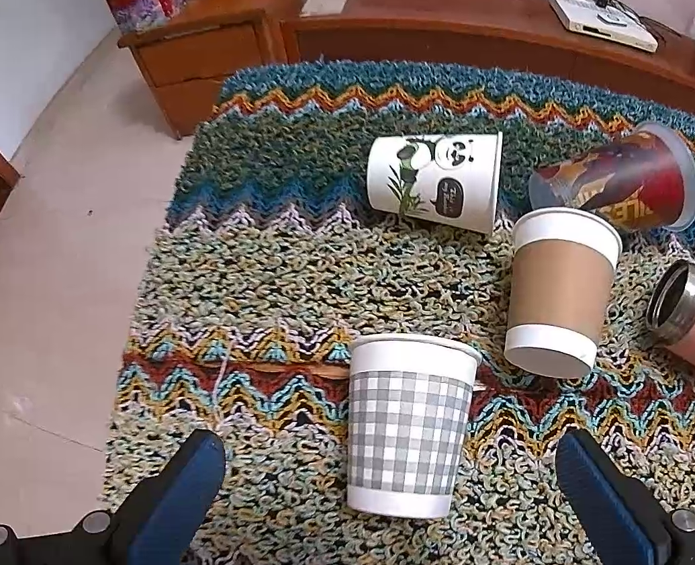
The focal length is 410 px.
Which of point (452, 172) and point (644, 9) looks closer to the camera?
point (452, 172)

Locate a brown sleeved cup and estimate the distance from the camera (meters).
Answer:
(563, 287), 0.199 meters

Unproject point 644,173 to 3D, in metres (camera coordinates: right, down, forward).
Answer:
(0.199, -0.080, 0.221)

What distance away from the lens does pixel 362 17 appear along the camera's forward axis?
1016mm

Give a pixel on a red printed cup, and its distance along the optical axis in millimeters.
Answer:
(619, 180), 227 millimeters

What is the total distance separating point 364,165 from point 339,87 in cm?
11.9

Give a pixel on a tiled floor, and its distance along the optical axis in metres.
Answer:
(48, 271), 1.204 metres

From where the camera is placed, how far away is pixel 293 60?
1170 millimetres

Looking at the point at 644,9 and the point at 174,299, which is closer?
the point at 174,299

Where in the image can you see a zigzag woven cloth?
(317, 285)

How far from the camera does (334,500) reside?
0.723 feet

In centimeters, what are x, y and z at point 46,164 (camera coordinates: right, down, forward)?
(-142.1, -58.1, 150.5)

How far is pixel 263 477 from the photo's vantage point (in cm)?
22.9

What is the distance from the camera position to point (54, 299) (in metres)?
1.143

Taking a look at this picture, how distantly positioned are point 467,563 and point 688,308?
0.208 m

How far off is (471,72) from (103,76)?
2.250 meters

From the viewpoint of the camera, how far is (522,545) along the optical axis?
19.1 cm

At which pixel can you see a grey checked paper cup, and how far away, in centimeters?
(406,426), 17.9 centimeters

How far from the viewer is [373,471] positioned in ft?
0.579

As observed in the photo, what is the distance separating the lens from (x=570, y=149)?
320mm

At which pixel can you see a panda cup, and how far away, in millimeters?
(439, 180), 249 millimeters

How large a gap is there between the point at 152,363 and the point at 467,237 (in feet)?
0.804
